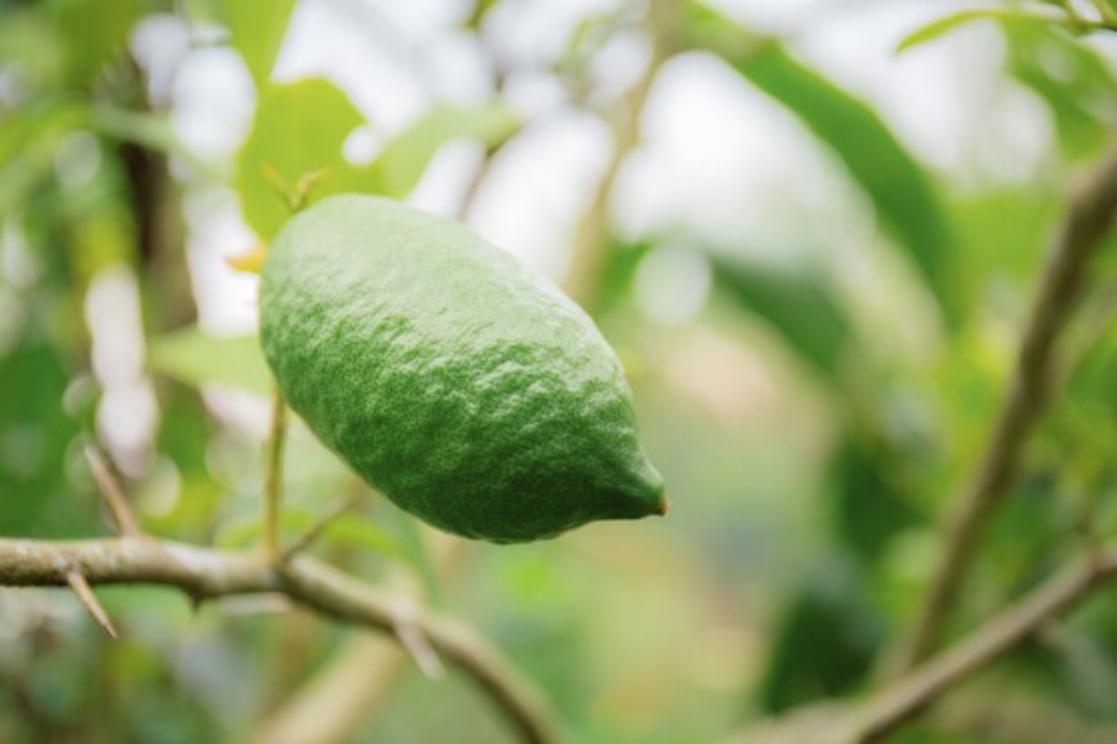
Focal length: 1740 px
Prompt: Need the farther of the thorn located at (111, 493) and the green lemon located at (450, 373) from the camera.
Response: the thorn

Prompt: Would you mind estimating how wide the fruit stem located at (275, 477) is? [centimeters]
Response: 0.3 centimeters

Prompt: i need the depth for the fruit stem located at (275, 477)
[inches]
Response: 13.9 inches

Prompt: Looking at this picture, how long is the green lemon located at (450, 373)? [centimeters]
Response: 8.0 centimeters

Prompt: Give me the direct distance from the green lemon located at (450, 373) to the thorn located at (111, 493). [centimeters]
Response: 8.8 centimeters

